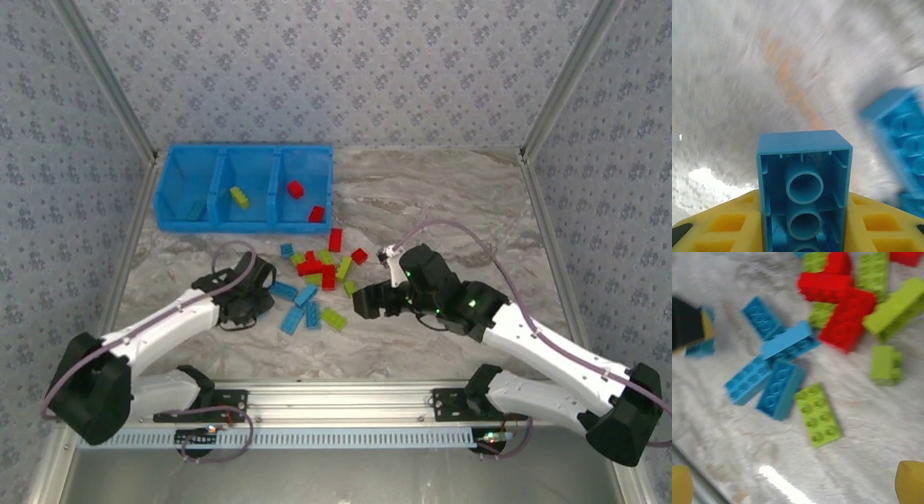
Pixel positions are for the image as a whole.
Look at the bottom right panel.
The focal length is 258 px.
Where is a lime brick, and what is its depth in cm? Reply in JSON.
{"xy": [819, 414], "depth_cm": 27.1}
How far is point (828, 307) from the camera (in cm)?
29.8
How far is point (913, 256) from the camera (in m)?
0.260
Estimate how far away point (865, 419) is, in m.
0.258
